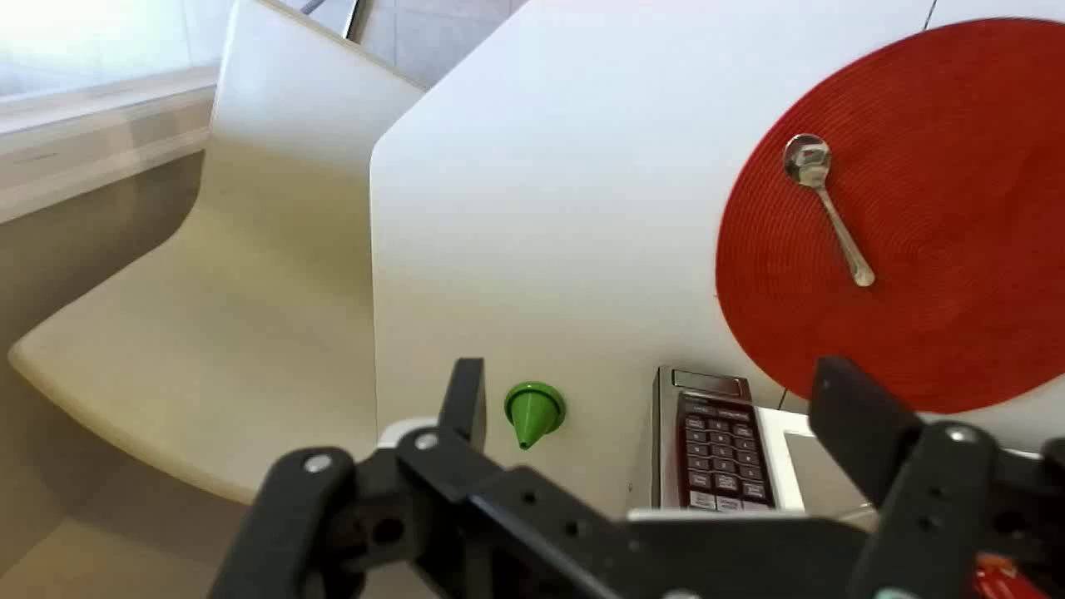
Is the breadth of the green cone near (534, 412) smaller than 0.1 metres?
Yes.

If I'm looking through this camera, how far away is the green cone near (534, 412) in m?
0.671 metres.

